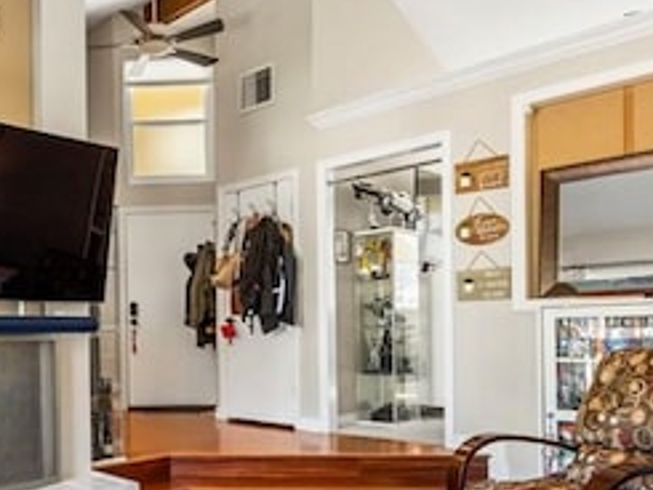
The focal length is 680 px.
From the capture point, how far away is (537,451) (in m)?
4.21

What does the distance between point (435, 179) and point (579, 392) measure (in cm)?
255

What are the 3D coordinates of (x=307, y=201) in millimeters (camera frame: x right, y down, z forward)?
(-212, -302, 5317)

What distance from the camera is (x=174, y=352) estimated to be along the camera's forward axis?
614 centimetres

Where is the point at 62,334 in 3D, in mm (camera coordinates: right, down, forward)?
(-1246, 416, 2962)

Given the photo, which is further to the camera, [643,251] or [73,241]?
[643,251]

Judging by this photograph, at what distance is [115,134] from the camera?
6.29m

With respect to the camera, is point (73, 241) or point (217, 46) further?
point (217, 46)

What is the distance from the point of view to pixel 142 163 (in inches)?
237

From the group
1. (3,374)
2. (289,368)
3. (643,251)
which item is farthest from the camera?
(289,368)

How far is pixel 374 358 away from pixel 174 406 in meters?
1.90

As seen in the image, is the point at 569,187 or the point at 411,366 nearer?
the point at 569,187

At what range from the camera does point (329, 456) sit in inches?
158

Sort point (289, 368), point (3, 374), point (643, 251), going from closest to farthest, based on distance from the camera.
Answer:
point (3, 374) → point (643, 251) → point (289, 368)

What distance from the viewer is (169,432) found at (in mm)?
4727

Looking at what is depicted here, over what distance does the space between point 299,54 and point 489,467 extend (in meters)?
3.19

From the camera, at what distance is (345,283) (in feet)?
17.7

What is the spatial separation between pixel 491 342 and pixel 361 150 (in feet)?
5.22

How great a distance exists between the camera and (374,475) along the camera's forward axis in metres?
3.99

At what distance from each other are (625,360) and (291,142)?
2996 mm

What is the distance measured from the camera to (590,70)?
14.2 ft

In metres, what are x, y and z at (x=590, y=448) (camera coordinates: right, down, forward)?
(0.99, 0.83, 2.95)

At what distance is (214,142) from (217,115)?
219 millimetres
